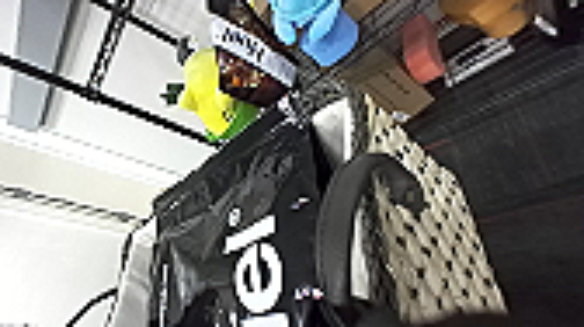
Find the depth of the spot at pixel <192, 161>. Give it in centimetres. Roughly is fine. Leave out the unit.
178
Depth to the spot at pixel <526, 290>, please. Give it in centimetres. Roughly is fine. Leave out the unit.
74
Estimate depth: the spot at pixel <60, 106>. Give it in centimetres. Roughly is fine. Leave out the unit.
132
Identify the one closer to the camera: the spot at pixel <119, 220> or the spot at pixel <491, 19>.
spot at pixel <491, 19>
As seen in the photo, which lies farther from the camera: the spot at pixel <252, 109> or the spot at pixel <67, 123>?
spot at pixel <67, 123>
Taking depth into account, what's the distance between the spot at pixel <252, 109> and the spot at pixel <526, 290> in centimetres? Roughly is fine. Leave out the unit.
84
